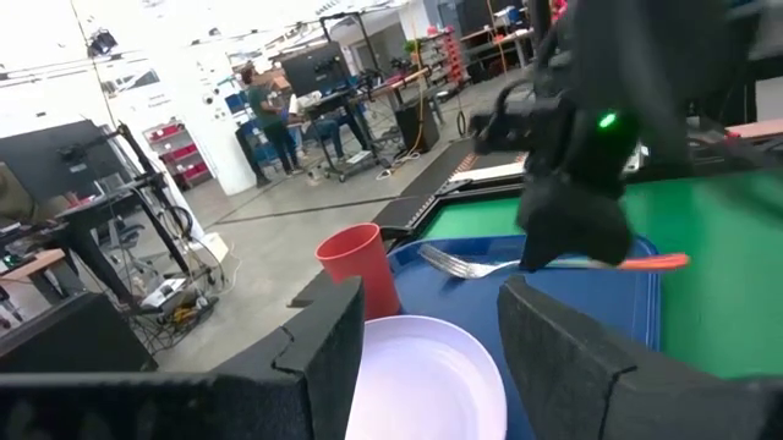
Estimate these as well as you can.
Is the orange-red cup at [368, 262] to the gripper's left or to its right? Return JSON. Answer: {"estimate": "left"}
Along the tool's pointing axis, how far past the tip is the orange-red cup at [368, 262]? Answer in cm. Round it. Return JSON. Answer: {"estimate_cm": 32}
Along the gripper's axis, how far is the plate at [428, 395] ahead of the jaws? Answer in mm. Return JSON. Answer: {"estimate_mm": 192}
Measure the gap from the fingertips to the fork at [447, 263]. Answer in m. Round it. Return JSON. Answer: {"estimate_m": 0.45}
